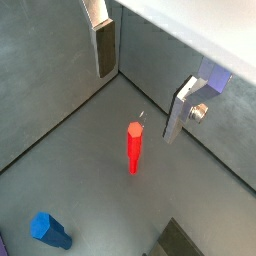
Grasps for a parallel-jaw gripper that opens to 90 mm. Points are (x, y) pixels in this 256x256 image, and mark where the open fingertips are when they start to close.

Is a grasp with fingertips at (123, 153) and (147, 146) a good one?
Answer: Yes

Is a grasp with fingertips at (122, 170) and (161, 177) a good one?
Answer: No

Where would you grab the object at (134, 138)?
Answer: [[121, 143], [147, 146]]

